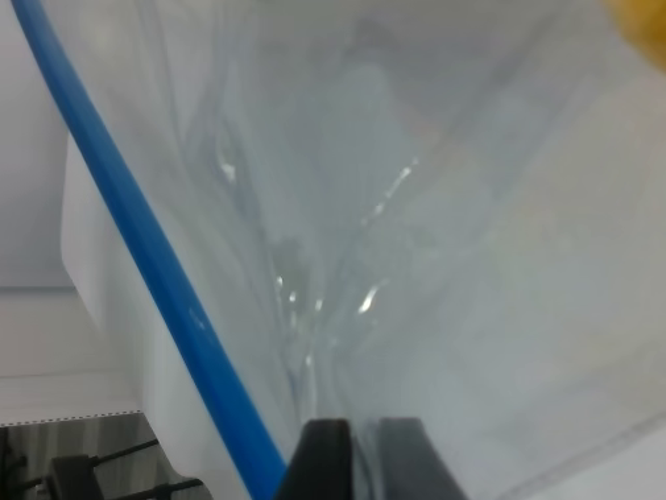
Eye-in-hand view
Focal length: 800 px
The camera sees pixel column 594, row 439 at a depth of 24 cm.
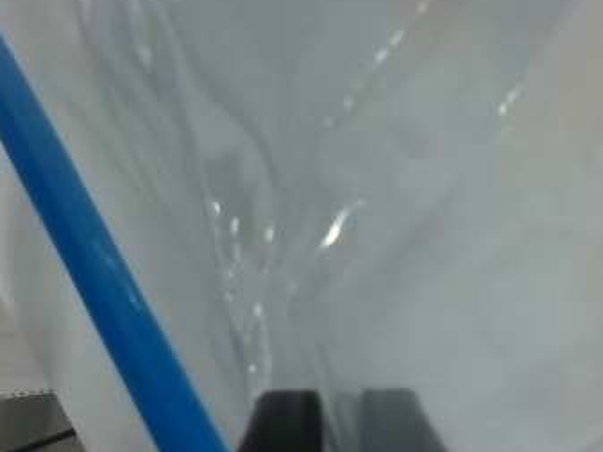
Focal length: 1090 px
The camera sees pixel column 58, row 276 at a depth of 57 cm.
